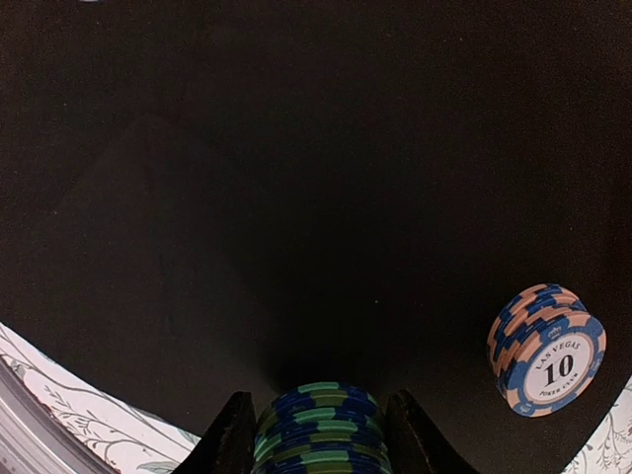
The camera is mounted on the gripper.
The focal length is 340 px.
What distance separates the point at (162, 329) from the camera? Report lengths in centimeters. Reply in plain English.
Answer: In this image, the depth of the point at (162, 329) is roughly 10.6 cm.
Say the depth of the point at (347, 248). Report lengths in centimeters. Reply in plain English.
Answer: From the viewpoint of this photo, the point at (347, 248) is 9.5 cm away.
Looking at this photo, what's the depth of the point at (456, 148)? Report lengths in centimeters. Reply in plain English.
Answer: The camera is separated from the point at (456, 148) by 8.6 cm.
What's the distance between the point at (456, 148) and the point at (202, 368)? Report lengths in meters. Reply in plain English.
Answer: The distance separating the point at (456, 148) and the point at (202, 368) is roughly 0.109 m.
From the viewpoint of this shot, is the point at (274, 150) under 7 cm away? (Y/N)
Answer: N
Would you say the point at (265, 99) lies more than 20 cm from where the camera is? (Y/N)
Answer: N
